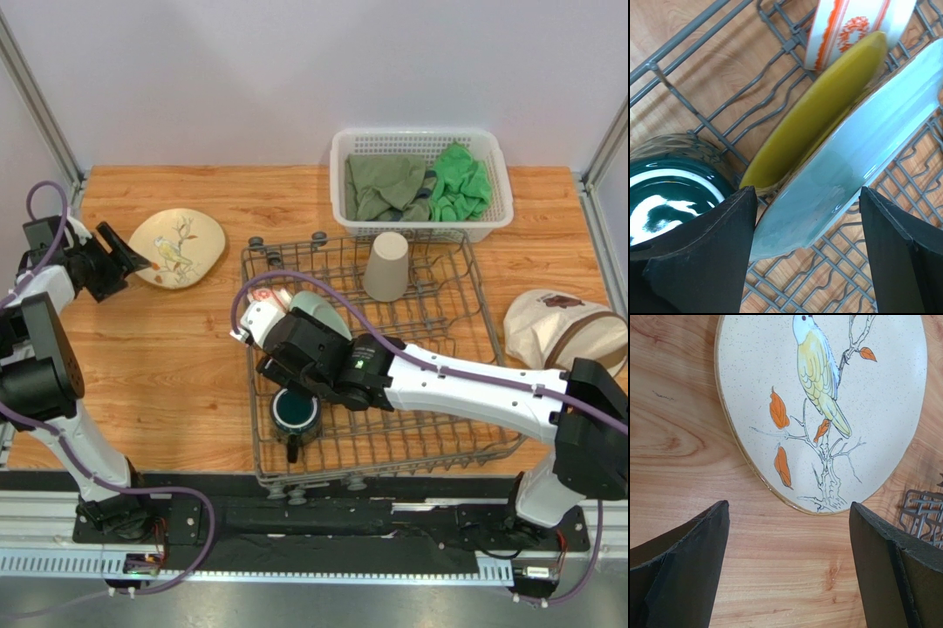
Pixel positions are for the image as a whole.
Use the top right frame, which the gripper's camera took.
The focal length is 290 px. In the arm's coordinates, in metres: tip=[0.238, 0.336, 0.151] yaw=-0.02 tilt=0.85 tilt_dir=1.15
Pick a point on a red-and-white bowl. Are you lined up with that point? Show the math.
Red-and-white bowl: at (851, 23)
Spot straight below the gripper: (788, 182)
Gap right in the image ≈ 0.042 m
Gap up in the image ≈ 0.099 m
Image right, in the arm's axes = (cos(yaw), sin(yaw)) = (cos(-0.02), sin(-0.02)) = (1.000, -0.020)
Image up, in the arm's axes = (-sin(yaw), cos(yaw)) = (0.020, 1.000)
Move = gap right × image right + gap up × image up = 0.042 × (1.000, -0.020) + 0.099 × (0.020, 1.000) = (0.044, 0.098) m
Target = tip + move = (0.238, 0.336) + (0.044, 0.098) = (0.282, 0.434) m
Distance to move = √(0.044² + 0.098²) = 0.107 m
Lined up (within 0.02 m)? 0.107 ≥ 0.02, so no
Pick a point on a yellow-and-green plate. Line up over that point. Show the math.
Yellow-and-green plate: at (816, 111)
Spot straight below the gripper: (788, 182)
Gap right in the image ≈ 0.007 m
Gap up in the image ≈ 0.043 m
Image right, in the arm's axes = (cos(yaw), sin(yaw)) = (cos(-0.02), sin(-0.02)) = (1.000, -0.020)
Image up, in the arm's axes = (-sin(yaw), cos(yaw)) = (0.020, 1.000)
Move = gap right × image right + gap up × image up = 0.007 × (1.000, -0.020) + 0.043 × (0.020, 1.000) = (0.008, 0.043) m
Target = tip + move = (0.238, 0.336) + (0.008, 0.043) = (0.246, 0.379) m
Distance to move = √(0.008² + 0.043²) = 0.044 m
Lined up before moving (within 0.02 m)? 0.044 ≥ 0.02, so no
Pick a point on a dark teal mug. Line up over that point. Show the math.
Dark teal mug: at (655, 202)
Spot straight below the gripper: (788, 182)
Gap right in the image ≈ -0.074 m
Gap up in the image ≈ -0.005 m
Image right, in the arm's axes = (cos(yaw), sin(yaw)) = (cos(-0.02), sin(-0.02)) = (1.000, -0.020)
Image up, in the arm's axes = (-sin(yaw), cos(yaw)) = (0.020, 1.000)
Move = gap right × image right + gap up × image up = -0.074 × (1.000, -0.020) + (-0.005) × (0.020, 1.000) = (-0.074, -0.004) m
Target = tip + move = (0.238, 0.336) + (-0.074, -0.004) = (0.164, 0.332) m
Distance to move = √((-0.074)² + (-0.004)²) = 0.074 m
Lined up before moving (within 0.02 m)? 0.074 ≥ 0.02, so no
